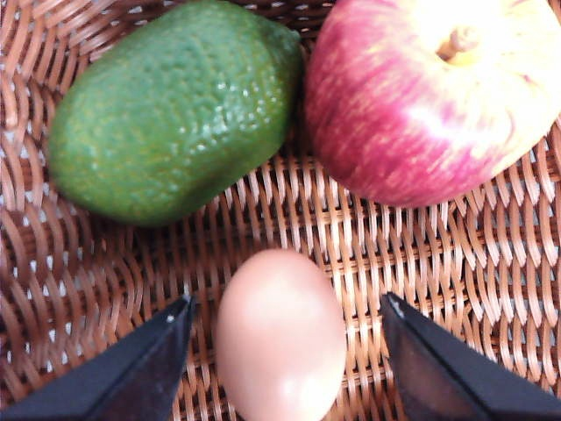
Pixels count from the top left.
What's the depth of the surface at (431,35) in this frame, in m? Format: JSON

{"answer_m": 0.094}

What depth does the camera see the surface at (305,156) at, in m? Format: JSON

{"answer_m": 0.159}

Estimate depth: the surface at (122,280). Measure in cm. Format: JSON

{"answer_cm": 14.4}

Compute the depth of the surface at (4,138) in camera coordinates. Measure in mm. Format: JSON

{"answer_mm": 111}

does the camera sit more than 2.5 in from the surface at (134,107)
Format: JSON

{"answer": true}

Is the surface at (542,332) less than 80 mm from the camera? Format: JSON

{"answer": false}

